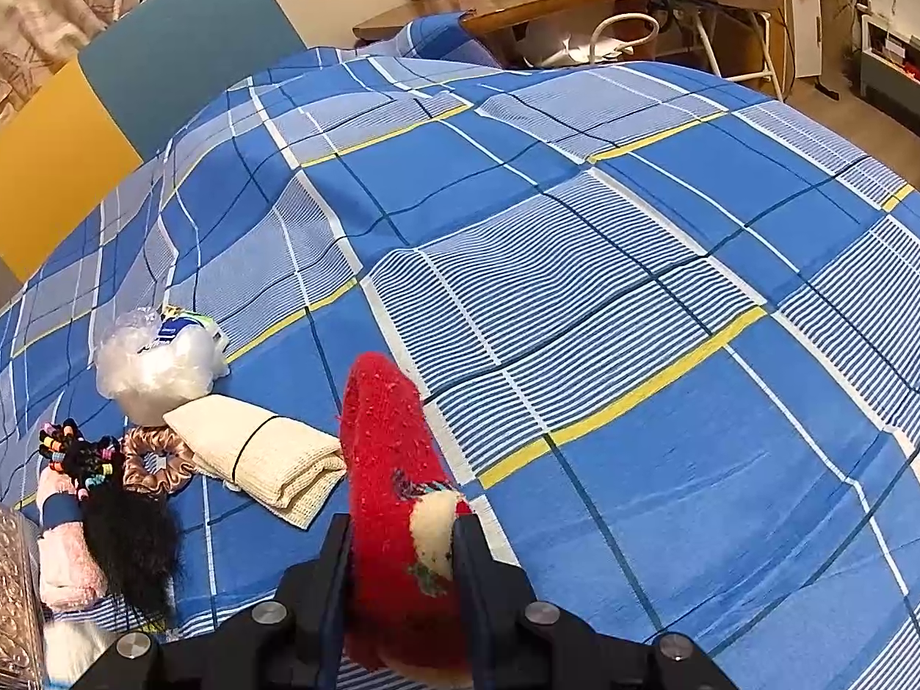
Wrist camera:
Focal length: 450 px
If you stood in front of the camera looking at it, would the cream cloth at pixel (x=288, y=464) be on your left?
no
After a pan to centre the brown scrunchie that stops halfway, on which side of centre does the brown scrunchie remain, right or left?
left
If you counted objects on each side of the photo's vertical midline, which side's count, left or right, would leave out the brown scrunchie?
right
